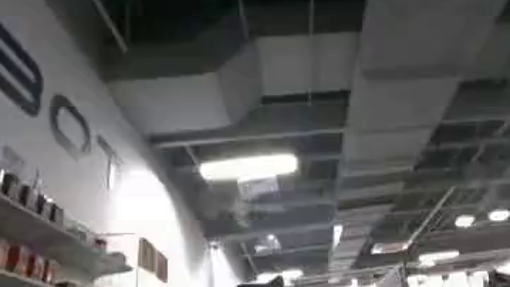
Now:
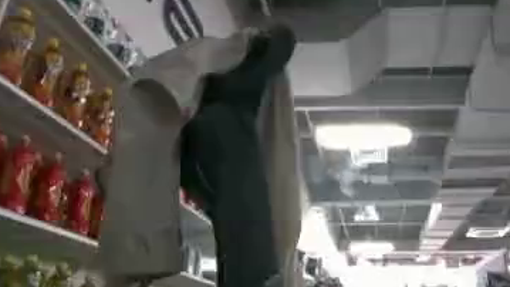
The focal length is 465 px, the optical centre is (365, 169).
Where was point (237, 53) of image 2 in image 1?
moved
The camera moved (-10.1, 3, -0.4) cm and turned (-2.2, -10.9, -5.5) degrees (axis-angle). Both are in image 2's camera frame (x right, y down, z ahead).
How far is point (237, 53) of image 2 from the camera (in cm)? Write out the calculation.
Same point in image 1: it moved, so can't triangulate
Depth ≈ 42.4 cm
